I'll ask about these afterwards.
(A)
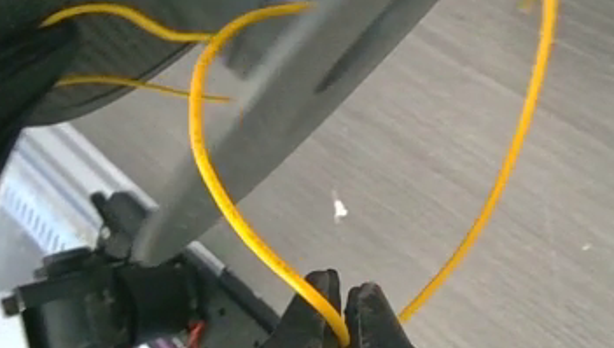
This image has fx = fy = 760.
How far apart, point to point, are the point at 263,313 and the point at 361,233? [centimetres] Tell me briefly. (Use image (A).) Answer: Straight line: 11.0 cm.
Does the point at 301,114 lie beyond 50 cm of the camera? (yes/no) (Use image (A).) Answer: no
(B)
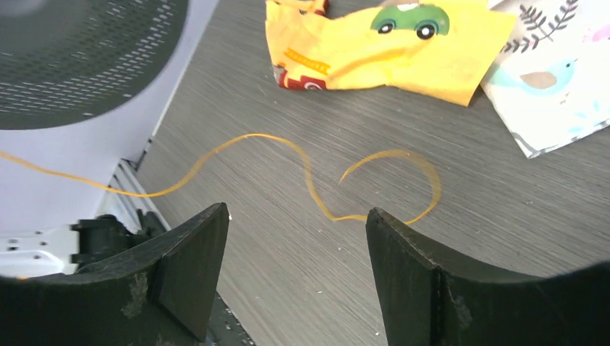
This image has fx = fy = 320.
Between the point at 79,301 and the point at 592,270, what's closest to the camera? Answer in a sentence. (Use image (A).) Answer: That would be the point at 592,270.
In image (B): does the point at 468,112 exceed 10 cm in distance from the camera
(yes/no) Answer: yes
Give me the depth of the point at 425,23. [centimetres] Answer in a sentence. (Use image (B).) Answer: The depth is 32.9 cm.
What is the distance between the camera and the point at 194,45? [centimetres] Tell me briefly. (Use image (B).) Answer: About 65.9 cm.
